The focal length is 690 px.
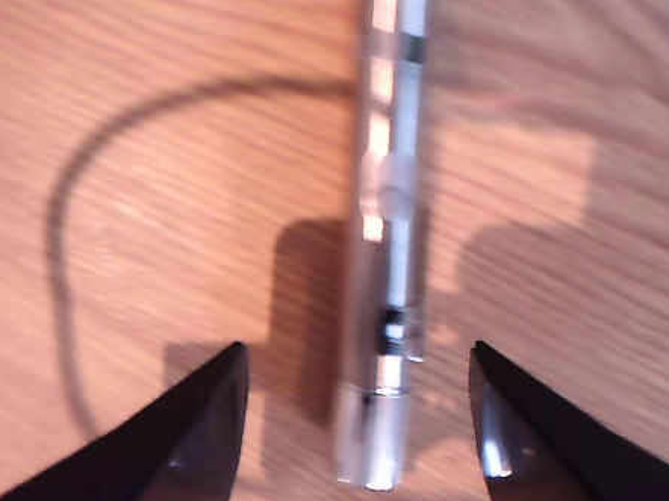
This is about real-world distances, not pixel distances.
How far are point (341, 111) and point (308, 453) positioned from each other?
8.2 centimetres

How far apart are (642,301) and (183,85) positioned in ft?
0.381

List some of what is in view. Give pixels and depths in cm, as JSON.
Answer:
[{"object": "laser pointer", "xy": [388, 217], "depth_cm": 14.1}, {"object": "table", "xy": [37, 50], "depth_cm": 15.3}]

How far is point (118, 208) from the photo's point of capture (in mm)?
159

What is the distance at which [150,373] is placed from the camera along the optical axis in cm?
16.6

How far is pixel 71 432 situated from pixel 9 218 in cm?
5.3

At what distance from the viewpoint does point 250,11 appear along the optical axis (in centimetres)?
15.0

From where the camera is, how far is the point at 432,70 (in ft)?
0.499

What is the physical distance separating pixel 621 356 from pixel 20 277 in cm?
14.1

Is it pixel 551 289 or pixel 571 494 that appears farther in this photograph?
pixel 551 289

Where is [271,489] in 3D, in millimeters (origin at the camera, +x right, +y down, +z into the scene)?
(-15, 58, 170)

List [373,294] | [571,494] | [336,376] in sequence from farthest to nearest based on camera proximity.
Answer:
[336,376]
[373,294]
[571,494]

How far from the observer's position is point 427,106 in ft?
0.504

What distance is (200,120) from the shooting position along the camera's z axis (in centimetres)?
15.5

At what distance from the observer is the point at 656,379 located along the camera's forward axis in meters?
0.163

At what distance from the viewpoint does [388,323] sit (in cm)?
14.3

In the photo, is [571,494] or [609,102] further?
[609,102]

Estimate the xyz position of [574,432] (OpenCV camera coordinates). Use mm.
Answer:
(33, 25, 96)
